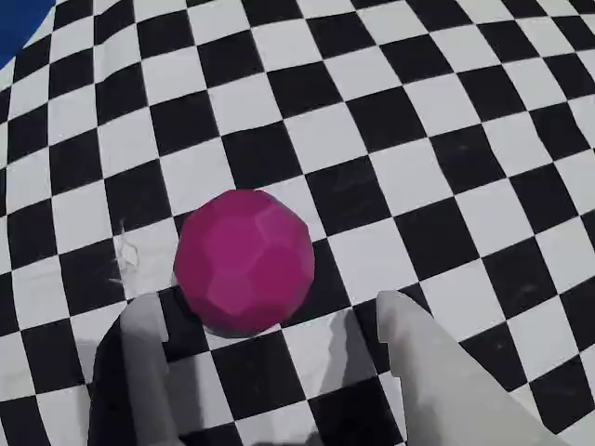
Q: Does the pink ball fit in 0.02 meters of space side to side?
A) No
B) Yes
A: A
Q: How far back from the lens is the pink ball?
A) 0.11 meters
B) 1.01 meters
C) 0.48 meters
D) 0.22 meters
A: A
